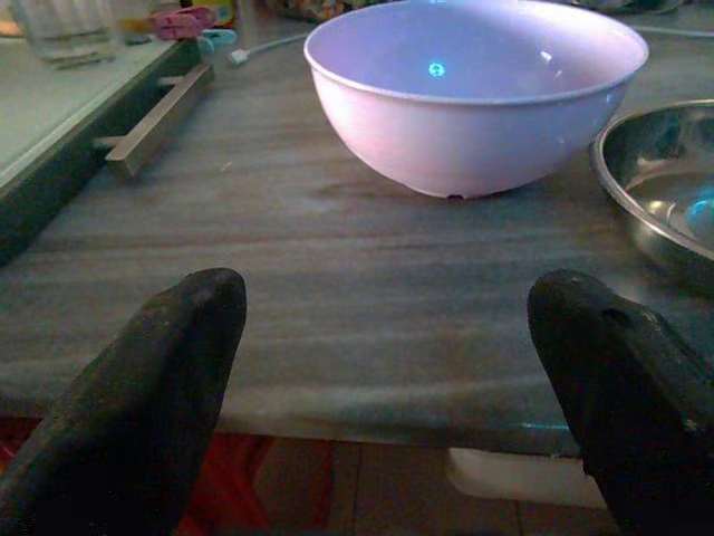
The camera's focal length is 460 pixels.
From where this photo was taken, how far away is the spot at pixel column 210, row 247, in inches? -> 8
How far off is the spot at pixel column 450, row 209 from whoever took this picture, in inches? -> 8
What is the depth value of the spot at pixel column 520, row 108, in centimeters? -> 15
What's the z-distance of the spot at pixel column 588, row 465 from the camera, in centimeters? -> 7
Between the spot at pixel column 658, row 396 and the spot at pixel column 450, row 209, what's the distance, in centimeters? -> 15
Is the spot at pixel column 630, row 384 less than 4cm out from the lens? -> no
